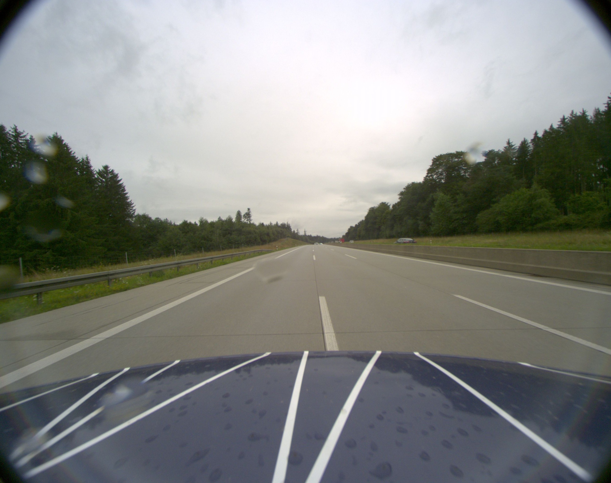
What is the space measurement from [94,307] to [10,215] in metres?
50.7

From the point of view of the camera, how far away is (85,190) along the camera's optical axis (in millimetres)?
41400

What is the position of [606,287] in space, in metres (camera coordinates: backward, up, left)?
(-6.34, -1.28, -8.86)

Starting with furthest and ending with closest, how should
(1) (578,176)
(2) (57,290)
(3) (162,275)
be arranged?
(1) (578,176)
(3) (162,275)
(2) (57,290)

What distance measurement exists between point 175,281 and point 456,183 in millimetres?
84692

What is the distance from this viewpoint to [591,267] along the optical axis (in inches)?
264

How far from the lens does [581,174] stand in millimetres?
47867

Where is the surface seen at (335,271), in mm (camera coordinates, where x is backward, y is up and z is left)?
(-11718, -1492, -1590)

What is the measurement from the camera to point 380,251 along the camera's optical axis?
27494mm

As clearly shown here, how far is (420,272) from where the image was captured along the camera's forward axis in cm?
1049

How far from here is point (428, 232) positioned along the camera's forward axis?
73.5 m

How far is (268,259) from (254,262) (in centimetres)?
259

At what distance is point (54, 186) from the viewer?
131 feet

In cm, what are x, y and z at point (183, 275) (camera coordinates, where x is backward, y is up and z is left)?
(-1123, -167, 644)

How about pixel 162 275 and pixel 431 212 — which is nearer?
pixel 162 275

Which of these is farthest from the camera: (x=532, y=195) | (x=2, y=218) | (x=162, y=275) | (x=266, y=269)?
(x=532, y=195)

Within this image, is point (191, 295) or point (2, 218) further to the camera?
point (2, 218)

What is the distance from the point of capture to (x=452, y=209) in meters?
62.0

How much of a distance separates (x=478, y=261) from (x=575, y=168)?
69.0 metres

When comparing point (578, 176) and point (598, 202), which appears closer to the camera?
point (598, 202)

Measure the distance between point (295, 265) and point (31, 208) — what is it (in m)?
49.6

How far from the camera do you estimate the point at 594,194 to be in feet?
114

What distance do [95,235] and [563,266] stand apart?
224 ft
